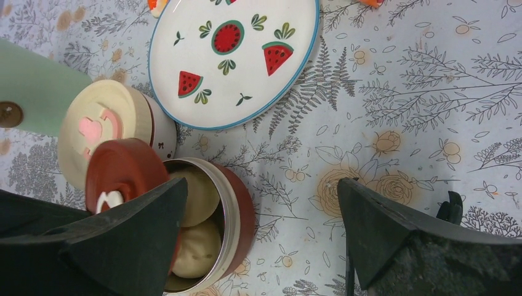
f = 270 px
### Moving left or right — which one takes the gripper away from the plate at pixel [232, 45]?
right

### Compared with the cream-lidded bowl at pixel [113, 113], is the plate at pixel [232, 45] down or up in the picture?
up

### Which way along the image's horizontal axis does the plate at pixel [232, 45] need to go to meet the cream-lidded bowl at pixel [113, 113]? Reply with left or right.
left

